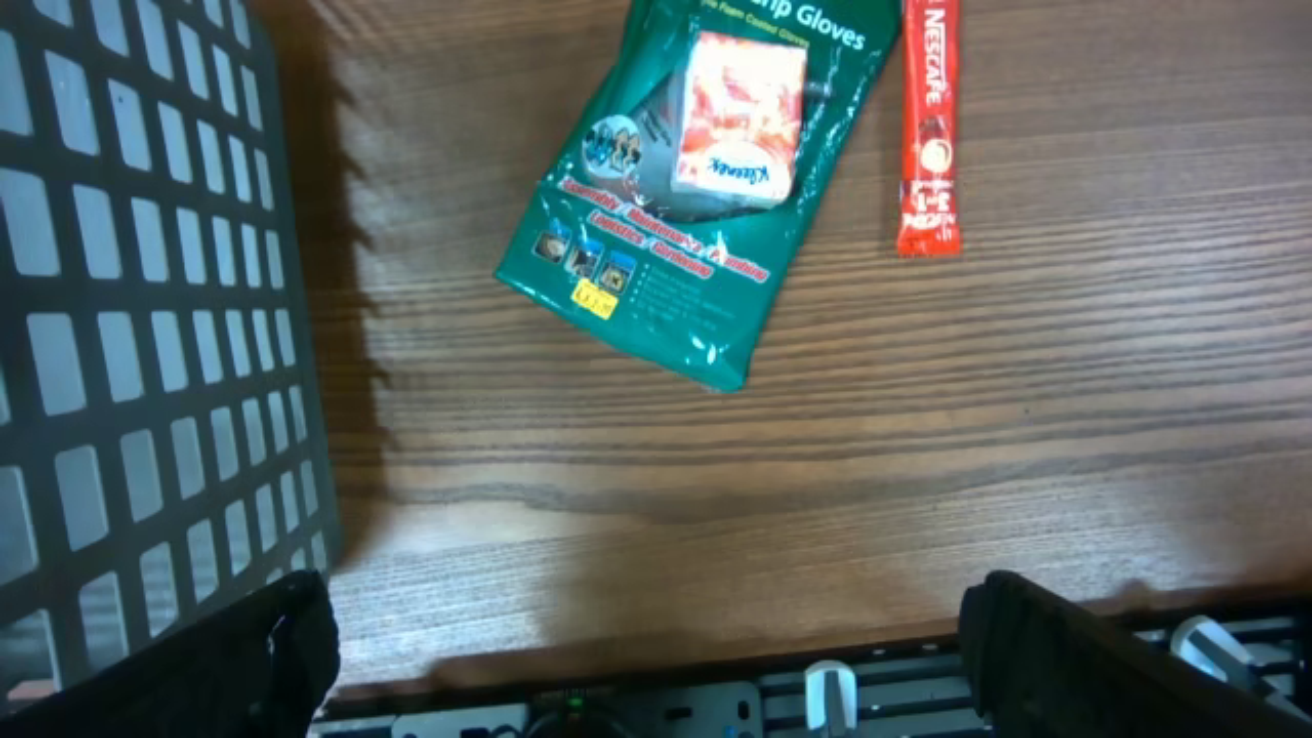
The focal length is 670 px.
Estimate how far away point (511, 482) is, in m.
0.369
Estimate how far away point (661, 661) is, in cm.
38.1
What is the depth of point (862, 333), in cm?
36.1
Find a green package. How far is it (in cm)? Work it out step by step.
Position in the image: (681, 187)
Edge pixels: (592, 101), (819, 201)
Size in the image = sqrt((819 - 592)^2 + (201 - 101)^2) = 248 px
Real size ≈ 12.4 cm
Depth = focal length * real size / size in the image = 670 * 12.4 / 248 = 33.5 cm
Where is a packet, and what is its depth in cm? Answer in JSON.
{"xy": [927, 234], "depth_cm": 34.4}
